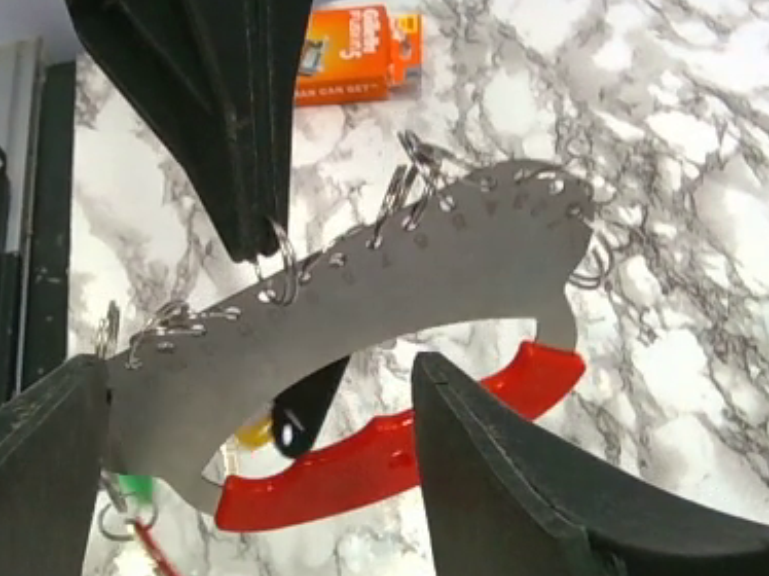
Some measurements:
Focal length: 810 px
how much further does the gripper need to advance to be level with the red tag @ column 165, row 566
Something like 6.8 cm.
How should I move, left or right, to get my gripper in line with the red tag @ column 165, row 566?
The red tag @ column 165, row 566? left.
